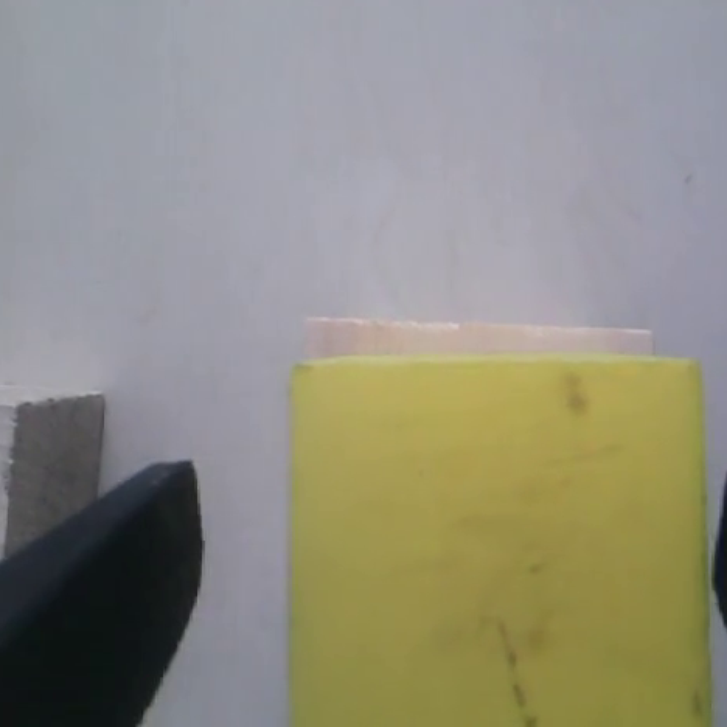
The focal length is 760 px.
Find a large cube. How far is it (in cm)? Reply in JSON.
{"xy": [479, 336], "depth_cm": 17.4}
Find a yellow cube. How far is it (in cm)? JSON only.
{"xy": [494, 542], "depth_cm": 10.6}
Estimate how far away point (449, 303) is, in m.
0.247
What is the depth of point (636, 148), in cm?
24.9
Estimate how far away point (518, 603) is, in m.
0.106
